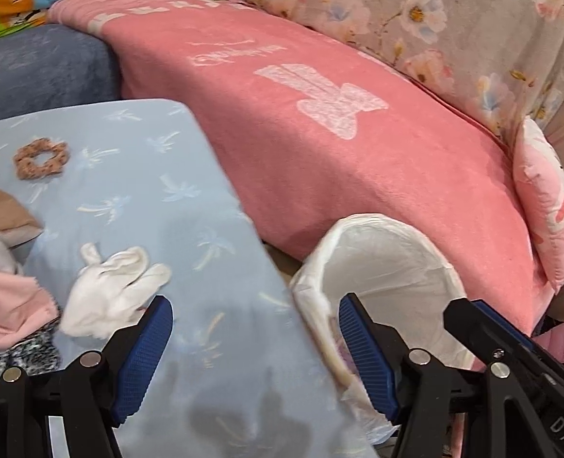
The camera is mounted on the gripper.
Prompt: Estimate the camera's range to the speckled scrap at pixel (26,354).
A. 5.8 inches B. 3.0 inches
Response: A. 5.8 inches

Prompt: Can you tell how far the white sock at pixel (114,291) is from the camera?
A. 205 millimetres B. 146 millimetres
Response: A. 205 millimetres

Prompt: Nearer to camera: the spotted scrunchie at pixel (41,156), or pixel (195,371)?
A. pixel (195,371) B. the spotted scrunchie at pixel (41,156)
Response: A. pixel (195,371)

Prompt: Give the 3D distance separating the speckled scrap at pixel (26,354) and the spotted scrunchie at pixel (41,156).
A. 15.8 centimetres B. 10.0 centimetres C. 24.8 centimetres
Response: C. 24.8 centimetres

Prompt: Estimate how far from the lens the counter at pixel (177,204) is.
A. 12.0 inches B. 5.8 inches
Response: A. 12.0 inches

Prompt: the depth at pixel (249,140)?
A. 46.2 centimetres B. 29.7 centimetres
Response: A. 46.2 centimetres

